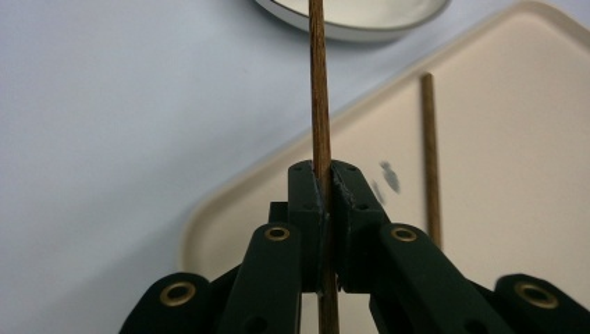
(1) Which of point column 340, row 213 and point column 127, row 102 is the camera farther from?
(A) point column 127, row 102
(B) point column 340, row 213
Solution: A
(2) how far away is point column 213, row 142 from the camera in this shot
(A) 0.043 m
(B) 0.089 m
(C) 0.184 m
Solution: C
(3) closest to cam between point column 50, row 233 and point column 106, row 113?
(A) point column 50, row 233
(B) point column 106, row 113
Solution: A
(4) Give the depth of point column 56, row 141 relative to the camera.
(A) 1.200 m
(B) 0.626 m
(C) 0.170 m
(D) 0.326 m
Solution: C
